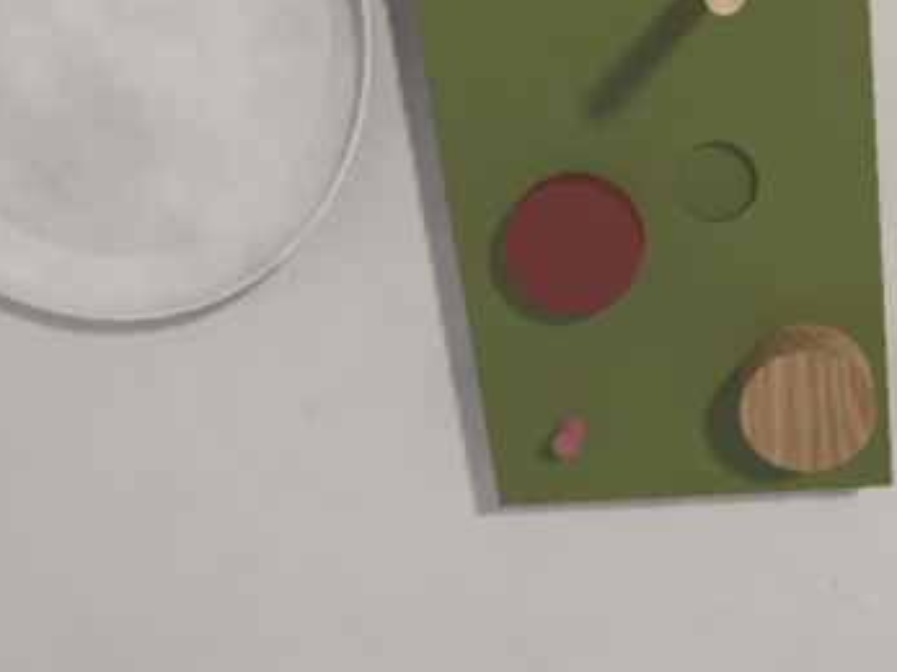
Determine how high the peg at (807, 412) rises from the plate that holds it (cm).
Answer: 2.2 cm
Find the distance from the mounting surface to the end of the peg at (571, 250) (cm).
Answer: 1.2 cm
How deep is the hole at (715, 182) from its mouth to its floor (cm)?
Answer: 0.5 cm
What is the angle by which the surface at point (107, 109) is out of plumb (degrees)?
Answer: 90°
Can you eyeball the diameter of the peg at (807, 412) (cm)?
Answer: 3.9 cm
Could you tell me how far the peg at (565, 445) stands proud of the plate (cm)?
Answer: 1.3 cm
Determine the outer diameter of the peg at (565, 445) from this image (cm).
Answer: 0.8 cm
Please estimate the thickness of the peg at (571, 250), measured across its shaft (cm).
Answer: 4.2 cm
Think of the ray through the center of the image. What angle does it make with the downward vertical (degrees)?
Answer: 25°
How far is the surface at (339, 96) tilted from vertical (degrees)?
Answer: 64°
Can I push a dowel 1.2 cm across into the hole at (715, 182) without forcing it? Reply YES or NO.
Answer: YES
